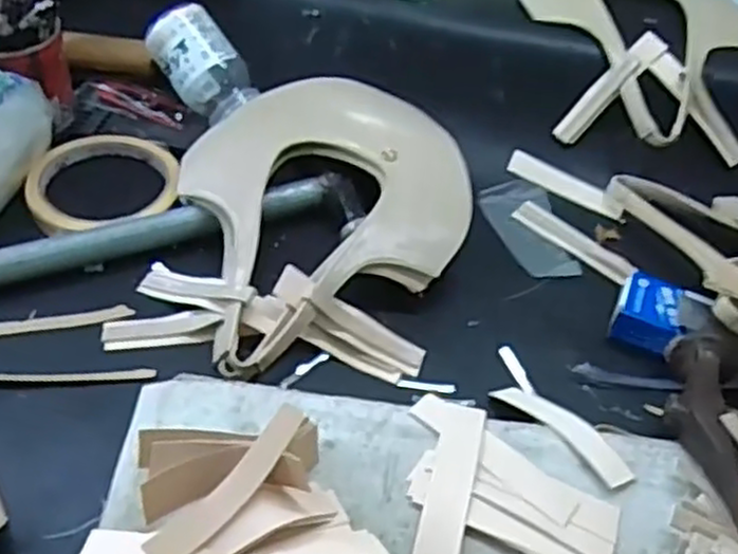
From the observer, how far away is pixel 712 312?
0.447 metres

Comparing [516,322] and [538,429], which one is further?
[516,322]

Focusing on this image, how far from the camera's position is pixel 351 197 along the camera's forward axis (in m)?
0.496

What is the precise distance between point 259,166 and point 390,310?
4.60 inches

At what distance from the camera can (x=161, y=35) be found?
1.733ft

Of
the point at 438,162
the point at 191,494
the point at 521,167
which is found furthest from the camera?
the point at 521,167

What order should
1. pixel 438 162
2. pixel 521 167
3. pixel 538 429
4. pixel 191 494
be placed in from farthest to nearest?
1. pixel 521 167
2. pixel 438 162
3. pixel 538 429
4. pixel 191 494

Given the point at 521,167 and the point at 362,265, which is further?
the point at 521,167

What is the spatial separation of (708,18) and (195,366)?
0.452 meters

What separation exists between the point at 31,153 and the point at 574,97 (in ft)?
1.207

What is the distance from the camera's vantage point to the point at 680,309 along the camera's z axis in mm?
457

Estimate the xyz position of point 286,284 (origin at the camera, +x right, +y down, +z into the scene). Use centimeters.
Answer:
(-4.5, 0.4, 42.8)

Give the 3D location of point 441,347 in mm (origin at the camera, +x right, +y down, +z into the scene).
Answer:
(42, 40, 455)

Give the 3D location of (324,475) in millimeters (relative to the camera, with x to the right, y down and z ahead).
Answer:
(-20, 89, 357)

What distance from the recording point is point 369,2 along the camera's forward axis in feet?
1.900

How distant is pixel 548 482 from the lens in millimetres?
365

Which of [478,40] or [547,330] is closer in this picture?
[547,330]

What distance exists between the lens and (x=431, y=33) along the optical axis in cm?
56.8

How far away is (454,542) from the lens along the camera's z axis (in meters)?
0.340

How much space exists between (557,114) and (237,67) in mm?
228

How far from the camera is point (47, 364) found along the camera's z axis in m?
0.415

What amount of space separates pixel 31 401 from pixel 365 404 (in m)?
0.167

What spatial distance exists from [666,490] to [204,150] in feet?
1.058
